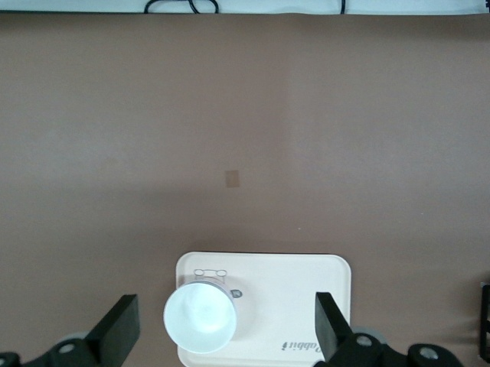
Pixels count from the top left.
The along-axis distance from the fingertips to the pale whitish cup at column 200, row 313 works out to 34.4 cm.
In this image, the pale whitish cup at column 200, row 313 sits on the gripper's left.
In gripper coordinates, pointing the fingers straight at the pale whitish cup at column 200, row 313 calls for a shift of 7.4 cm left and 19.3 cm down.
